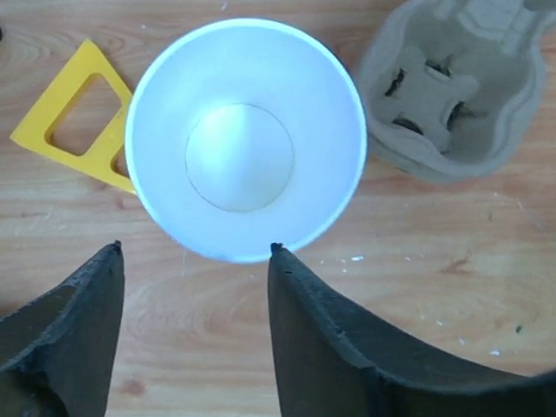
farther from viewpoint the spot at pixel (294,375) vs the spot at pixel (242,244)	spot at pixel (242,244)
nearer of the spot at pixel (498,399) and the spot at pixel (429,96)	spot at pixel (498,399)
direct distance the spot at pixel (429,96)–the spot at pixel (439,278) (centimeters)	13.9
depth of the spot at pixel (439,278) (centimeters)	42.0
